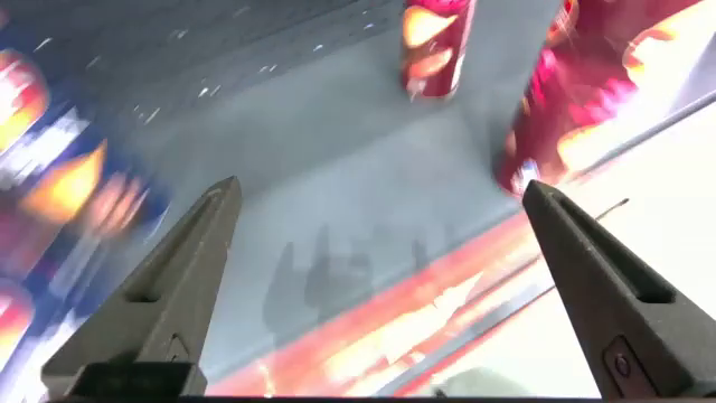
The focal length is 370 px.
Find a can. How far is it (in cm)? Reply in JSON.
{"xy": [436, 18], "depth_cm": 32.4}
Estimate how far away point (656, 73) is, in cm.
20.7
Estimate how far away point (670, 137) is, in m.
0.363
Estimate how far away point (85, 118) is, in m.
0.246
